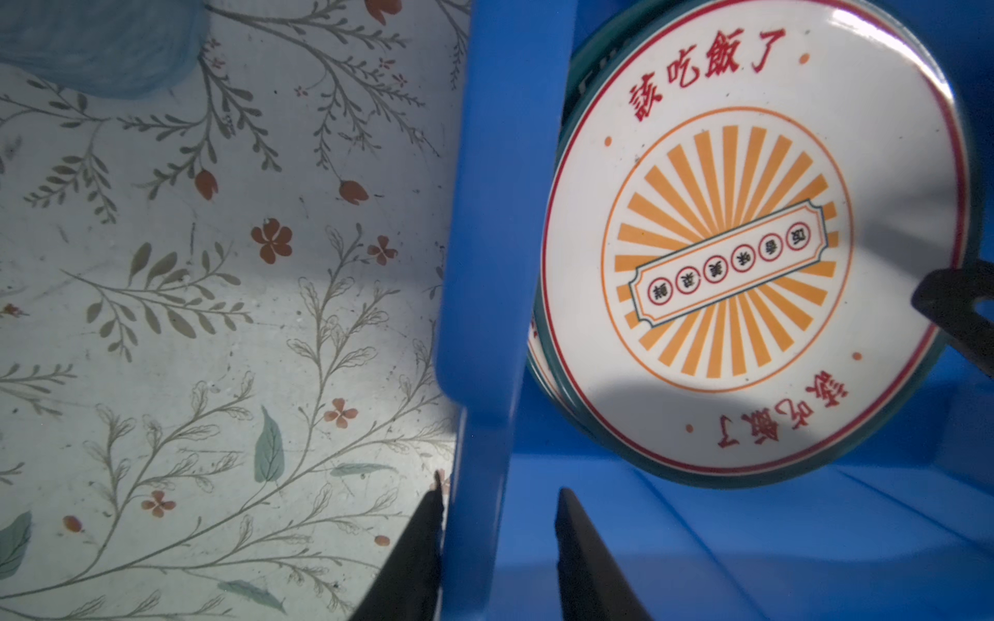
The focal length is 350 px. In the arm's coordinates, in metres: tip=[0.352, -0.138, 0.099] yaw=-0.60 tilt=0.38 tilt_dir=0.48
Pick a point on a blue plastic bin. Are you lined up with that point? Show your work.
Blue plastic bin: at (867, 540)
Spot straight below the gripper: (494, 512)
Gap right in the image ≈ 0.176 m
Gap up in the image ≈ -0.053 m
Image right, in the arm's axes = (cos(yaw), sin(yaw)) = (cos(-0.60), sin(-0.60)) = (0.825, -0.565)
Image up, in the arm's axes = (-sin(yaw), cos(yaw)) = (0.565, 0.825)
Move = gap right × image right + gap up × image up = 0.176 × (0.825, -0.565) + (-0.053) × (0.565, 0.825) = (0.115, -0.143) m
New position = tip + move = (0.352, -0.138) + (0.115, -0.143) = (0.467, -0.281) m
Distance to move = √(0.115² + (-0.143)²) = 0.184 m
Lined up (within 0.02 m)? 0.184 ≥ 0.02, so no
